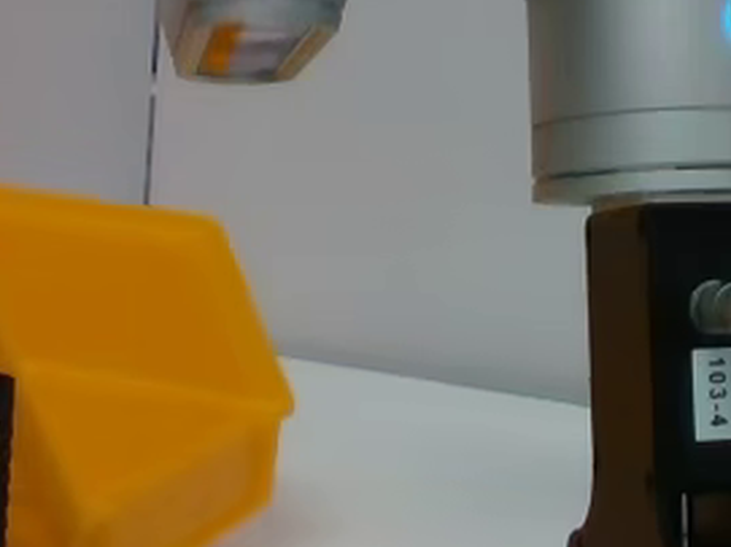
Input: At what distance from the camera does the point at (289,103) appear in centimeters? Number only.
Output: 87.4
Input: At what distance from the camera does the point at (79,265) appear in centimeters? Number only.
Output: 58.1
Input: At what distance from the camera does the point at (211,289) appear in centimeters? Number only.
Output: 56.8
